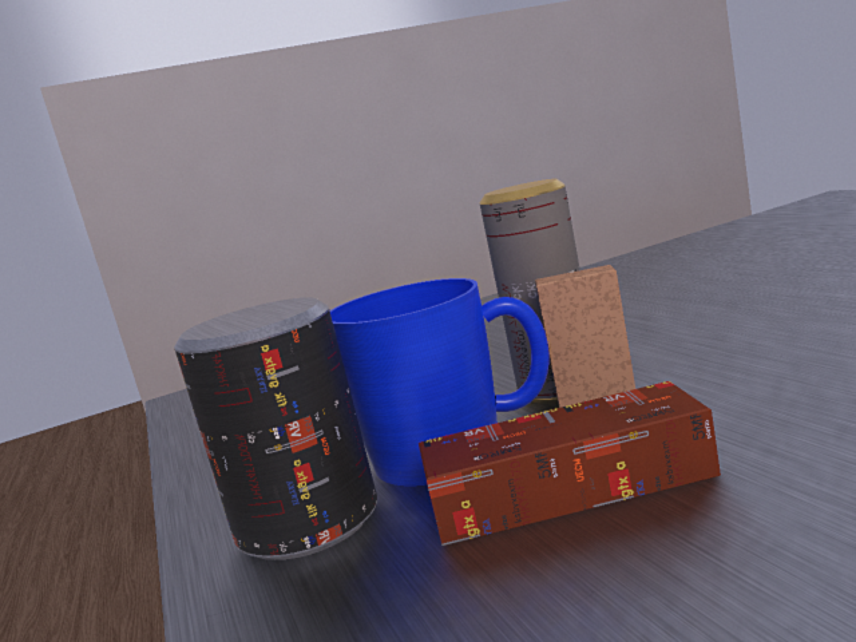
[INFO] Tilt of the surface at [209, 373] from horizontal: 90 deg
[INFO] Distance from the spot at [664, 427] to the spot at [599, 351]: 100 mm
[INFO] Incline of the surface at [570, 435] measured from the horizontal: 1 deg
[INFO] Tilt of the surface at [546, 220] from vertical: 0 deg
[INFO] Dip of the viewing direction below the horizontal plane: 13 deg
